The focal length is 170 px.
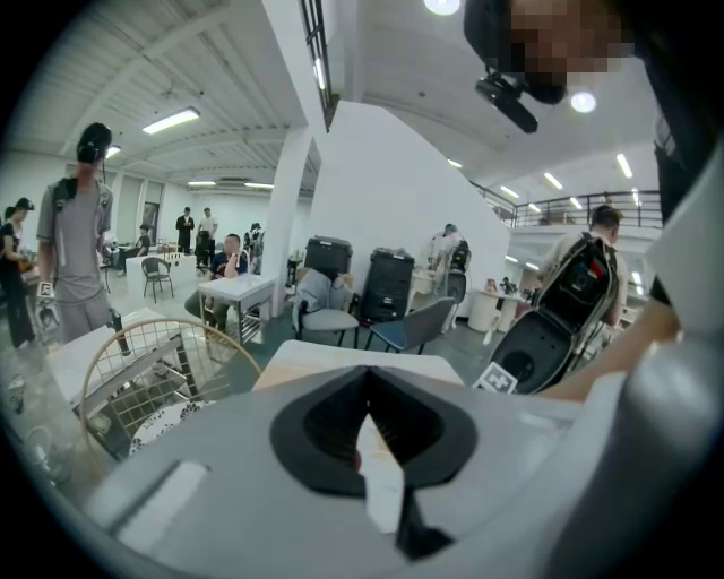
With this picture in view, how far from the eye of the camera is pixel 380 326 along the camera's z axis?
133.4 cm

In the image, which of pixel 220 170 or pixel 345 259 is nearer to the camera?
pixel 345 259

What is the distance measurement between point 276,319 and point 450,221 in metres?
3.172

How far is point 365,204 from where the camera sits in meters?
2.522

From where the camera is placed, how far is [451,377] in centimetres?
50.2

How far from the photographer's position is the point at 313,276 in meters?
1.414

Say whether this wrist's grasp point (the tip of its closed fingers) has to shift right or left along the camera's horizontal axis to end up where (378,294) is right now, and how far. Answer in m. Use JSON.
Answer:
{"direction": "right", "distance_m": 0.199}

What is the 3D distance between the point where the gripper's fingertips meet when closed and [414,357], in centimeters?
58.2

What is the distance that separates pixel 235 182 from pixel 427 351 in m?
5.431

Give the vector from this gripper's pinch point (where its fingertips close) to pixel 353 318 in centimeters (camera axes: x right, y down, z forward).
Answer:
(-7.3, 26.2, 123.4)

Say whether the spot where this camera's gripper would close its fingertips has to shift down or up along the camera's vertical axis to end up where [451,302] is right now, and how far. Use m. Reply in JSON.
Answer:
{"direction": "down", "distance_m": 0.101}

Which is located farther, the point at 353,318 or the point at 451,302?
the point at 353,318

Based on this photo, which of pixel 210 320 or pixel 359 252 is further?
pixel 359 252

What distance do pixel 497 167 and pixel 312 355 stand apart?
28.423ft

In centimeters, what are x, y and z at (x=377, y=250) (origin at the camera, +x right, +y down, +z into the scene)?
(19.7, -36.5, 209.7)

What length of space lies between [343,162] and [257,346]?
2775 mm

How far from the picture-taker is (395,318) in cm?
213.8

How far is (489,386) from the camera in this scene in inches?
8.96

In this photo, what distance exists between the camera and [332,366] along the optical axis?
18.98 inches

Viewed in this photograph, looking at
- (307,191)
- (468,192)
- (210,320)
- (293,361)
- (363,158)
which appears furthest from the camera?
(307,191)

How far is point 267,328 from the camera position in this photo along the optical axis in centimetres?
170.0

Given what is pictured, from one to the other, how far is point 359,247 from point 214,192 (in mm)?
4559

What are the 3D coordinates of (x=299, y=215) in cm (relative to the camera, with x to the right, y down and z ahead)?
(-180.0, -185.4, 456.4)

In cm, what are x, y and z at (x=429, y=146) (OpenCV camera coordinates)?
(121.4, -238.8, 245.1)

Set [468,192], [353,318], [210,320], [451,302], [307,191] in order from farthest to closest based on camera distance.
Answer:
[307,191], [468,192], [210,320], [353,318], [451,302]

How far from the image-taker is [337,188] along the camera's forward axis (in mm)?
2443

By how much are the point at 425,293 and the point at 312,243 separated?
5.908ft
